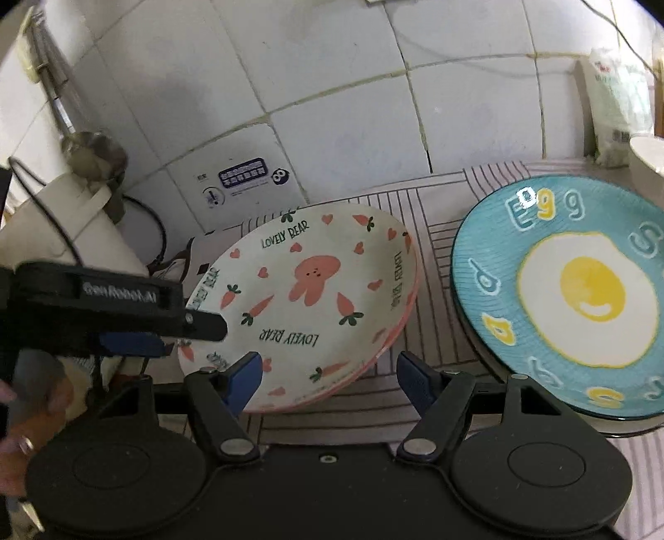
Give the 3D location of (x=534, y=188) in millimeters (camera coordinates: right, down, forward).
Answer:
(165, -80, 194)

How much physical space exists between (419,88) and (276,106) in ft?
0.512

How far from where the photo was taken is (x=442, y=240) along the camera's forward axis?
0.243m

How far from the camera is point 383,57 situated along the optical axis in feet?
0.794

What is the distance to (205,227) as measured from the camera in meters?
0.419

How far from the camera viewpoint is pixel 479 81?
0.240 metres

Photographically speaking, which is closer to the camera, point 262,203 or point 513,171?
point 513,171

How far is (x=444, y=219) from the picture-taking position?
0.858ft

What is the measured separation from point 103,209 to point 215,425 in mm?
344

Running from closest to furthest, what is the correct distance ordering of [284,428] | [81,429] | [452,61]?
1. [81,429]
2. [284,428]
3. [452,61]

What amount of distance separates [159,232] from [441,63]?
43.8cm

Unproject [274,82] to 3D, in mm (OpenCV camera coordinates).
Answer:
(-58, -223, 272)

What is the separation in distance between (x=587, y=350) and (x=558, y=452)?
0.445 ft

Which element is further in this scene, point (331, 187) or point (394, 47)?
point (331, 187)

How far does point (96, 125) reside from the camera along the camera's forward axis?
294 mm

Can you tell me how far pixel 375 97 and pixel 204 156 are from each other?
0.219 m

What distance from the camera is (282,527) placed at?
3.7 centimetres

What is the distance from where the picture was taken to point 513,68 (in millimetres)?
219

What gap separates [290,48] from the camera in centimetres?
24.3

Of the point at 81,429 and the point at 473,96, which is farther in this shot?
the point at 473,96

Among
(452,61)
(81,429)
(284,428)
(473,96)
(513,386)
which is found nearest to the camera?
(81,429)

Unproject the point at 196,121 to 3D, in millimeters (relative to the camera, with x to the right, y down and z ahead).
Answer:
(-159, -203, 306)

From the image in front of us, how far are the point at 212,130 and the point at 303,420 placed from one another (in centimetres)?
32.9
